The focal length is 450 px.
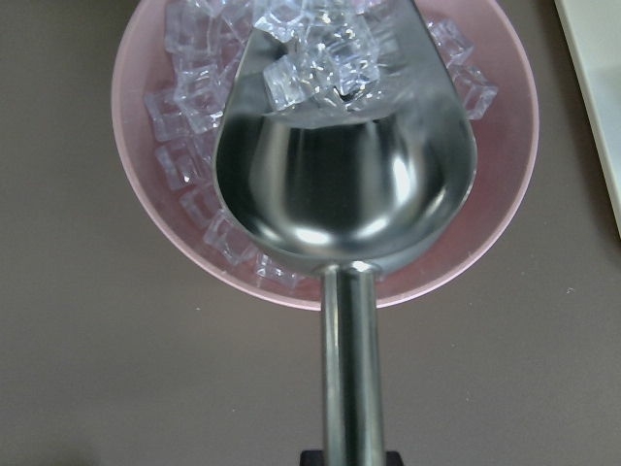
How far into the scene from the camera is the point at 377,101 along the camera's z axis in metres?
0.13

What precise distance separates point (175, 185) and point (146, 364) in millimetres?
113

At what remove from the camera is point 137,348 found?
269 mm

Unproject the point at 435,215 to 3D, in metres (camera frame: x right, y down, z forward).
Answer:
(0.033, -0.004, 0.121)

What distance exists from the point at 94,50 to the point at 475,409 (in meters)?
0.34

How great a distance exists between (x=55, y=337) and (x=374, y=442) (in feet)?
0.78

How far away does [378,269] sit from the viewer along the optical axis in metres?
0.11

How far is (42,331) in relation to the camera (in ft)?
0.87

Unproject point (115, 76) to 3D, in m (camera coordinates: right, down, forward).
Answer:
(-0.088, -0.070, 0.202)

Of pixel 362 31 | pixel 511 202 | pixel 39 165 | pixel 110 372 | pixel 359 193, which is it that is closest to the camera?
pixel 359 193

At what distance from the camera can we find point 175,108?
23.8 cm

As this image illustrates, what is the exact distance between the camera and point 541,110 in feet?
1.07

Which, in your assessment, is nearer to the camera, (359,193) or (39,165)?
(359,193)

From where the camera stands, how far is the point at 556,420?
28.3cm

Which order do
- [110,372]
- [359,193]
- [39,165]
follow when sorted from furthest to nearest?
1. [39,165]
2. [110,372]
3. [359,193]

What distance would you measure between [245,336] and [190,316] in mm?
35

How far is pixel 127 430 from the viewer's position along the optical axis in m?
0.26

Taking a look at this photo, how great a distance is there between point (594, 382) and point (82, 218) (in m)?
0.34

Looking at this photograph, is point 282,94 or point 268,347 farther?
point 268,347

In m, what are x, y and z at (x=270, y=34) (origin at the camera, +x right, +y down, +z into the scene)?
(-0.013, -0.063, 0.144)

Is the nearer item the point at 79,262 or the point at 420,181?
the point at 420,181

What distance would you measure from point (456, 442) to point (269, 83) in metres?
0.24

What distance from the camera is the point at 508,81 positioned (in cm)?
22.8
